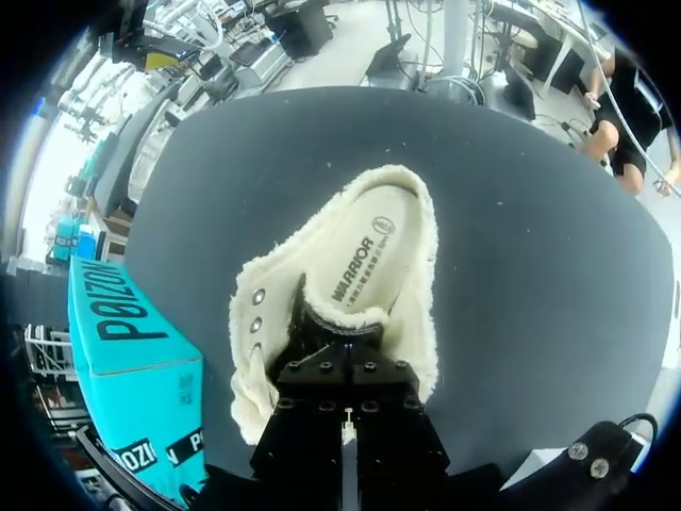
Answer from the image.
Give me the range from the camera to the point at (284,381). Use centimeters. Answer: 7.4 cm
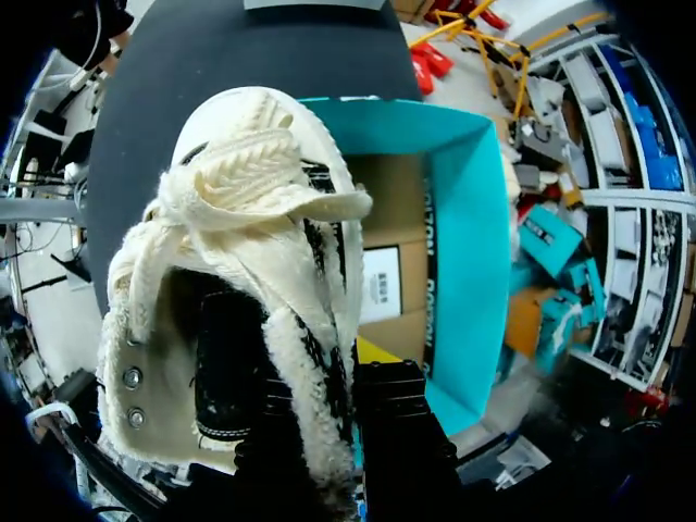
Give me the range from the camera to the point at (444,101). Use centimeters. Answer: 107.7 cm
